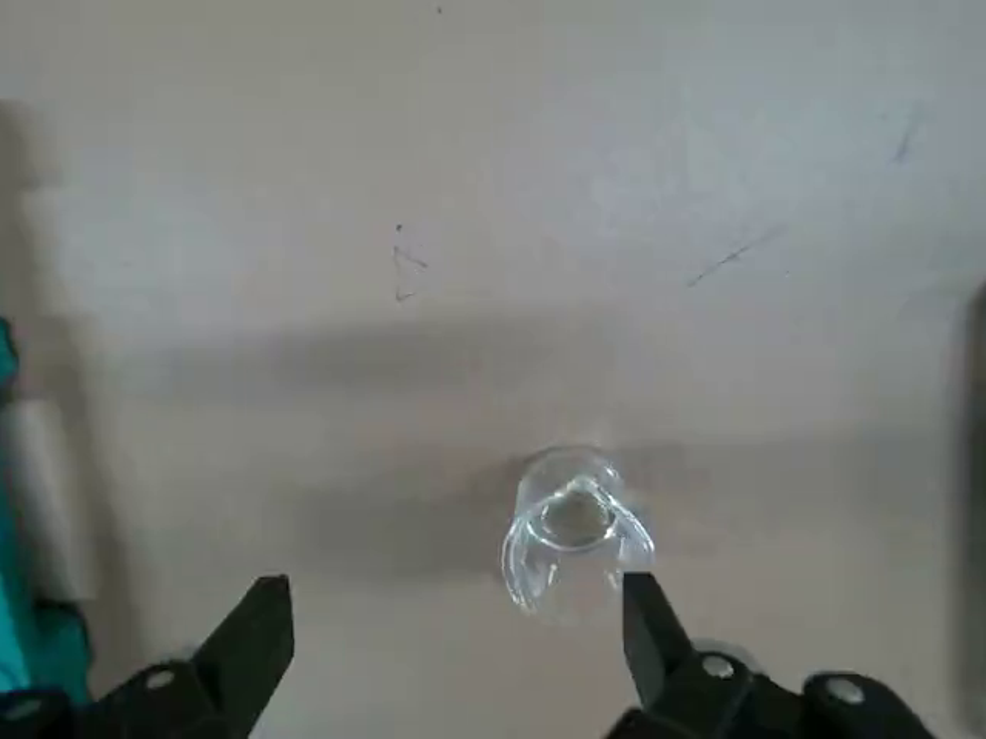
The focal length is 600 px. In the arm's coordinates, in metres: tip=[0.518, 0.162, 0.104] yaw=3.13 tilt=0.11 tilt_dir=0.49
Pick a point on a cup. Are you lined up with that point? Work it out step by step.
Cup: at (575, 531)
Going straight down, the gripper lands at: (498, 460)
Error right in the image ≈ 0.033 m
Error up in the image ≈ -0.032 m
Image right, in the arm's axes = (cos(yaw), sin(yaw)) = (cos(3.13), sin(3.13)) = (-1.000, 0.012)
Image up, in the arm's axes = (-sin(yaw), cos(yaw)) = (-0.012, -1.000)
Move = error right · image right + error up · image up = 0.033 · (-1.000, 0.012) + (-0.032) · (-0.012, -1.000) = (-0.033, 0.032) m
New position = tip + move = (0.518, 0.162) + (-0.033, 0.032) = (0.485, 0.194) m
Distance to move = √((-0.033)² + 0.032²) = 0.046 m
Lined up (within 0.02 m)? 0.046 ≥ 0.02, so no
